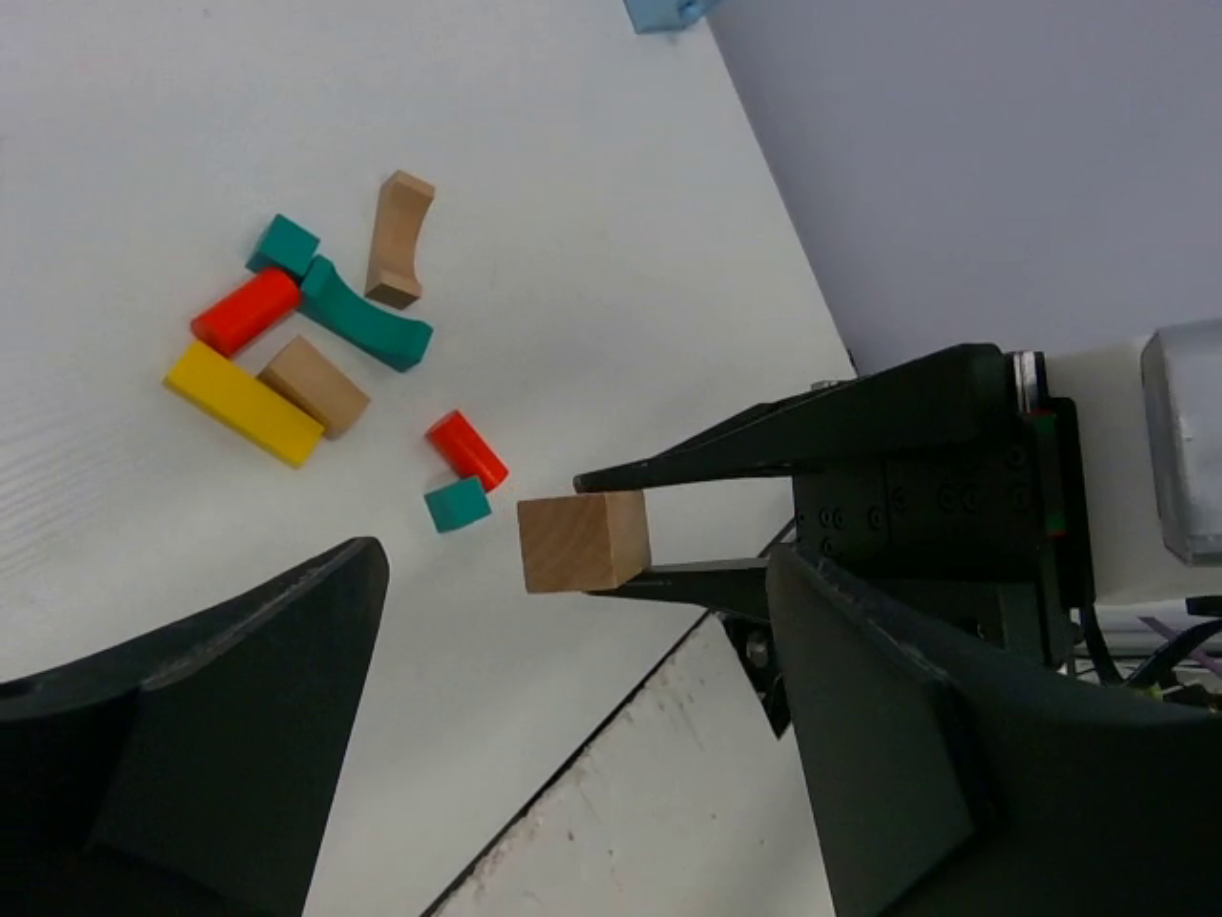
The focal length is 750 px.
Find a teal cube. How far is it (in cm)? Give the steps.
Position in the image: (457, 503)
Edges: (432, 516), (484, 493)
Size in the image = √((484 - 432)² + (516 - 493)²) = 57 px
Real size ≈ 3.3 cm
Depth = focal length × real size / size in the image = 750 × 3.3 / 57 = 43.4 cm
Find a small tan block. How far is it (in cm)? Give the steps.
Position in the image: (316, 384)
Edges: (277, 355), (354, 421)
Size in the image = √((354 - 277)² + (421 - 355)²) = 101 px
Real size ≈ 4.9 cm
Depth = focal length × real size / size in the image = 750 × 4.9 / 101 = 36.4 cm
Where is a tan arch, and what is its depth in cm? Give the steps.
Position in the image: (398, 239)
Edges: (390, 306), (409, 173)
Size in the image = √((409 - 390)² + (306 - 173)²) = 134 px
Real size ≈ 8.0 cm
Depth = focal length × real size / size in the image = 750 × 8.0 / 134 = 44.8 cm
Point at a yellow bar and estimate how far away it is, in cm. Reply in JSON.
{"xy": [243, 402], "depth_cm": 36.8}
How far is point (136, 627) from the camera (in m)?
0.334
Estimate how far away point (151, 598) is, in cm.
34.0
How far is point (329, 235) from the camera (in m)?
0.424
